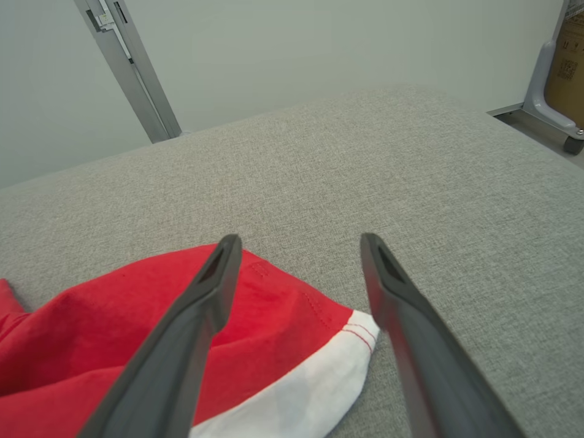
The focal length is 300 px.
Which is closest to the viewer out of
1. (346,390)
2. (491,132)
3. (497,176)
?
(346,390)

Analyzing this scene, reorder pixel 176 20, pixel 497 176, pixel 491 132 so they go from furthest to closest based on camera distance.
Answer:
pixel 176 20 → pixel 491 132 → pixel 497 176

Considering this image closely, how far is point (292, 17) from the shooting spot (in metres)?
0.54

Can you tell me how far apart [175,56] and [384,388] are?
1.943 feet

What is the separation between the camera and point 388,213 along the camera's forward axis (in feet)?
0.69

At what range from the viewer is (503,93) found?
2.609 ft

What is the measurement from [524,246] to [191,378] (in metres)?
0.20

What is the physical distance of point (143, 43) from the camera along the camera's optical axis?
506mm

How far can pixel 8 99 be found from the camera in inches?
19.47

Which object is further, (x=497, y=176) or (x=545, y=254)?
(x=497, y=176)

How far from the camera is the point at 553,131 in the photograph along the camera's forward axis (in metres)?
0.82

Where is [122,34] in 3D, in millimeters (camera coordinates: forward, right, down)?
(489, -281, -307)

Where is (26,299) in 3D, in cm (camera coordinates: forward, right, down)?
(19.8, -18.0, 5.4)

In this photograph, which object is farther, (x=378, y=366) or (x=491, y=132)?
(x=491, y=132)

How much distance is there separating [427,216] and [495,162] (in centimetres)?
9.1

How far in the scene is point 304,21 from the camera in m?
0.55

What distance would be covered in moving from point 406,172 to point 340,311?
139mm

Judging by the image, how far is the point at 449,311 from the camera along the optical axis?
0.16 m

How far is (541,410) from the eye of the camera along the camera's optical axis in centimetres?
12.8

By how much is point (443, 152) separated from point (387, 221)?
101 mm

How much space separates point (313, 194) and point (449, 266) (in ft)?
0.35

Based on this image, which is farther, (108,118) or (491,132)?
(108,118)

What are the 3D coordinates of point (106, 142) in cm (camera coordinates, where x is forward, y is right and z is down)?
(58.9, -36.5, -15.2)
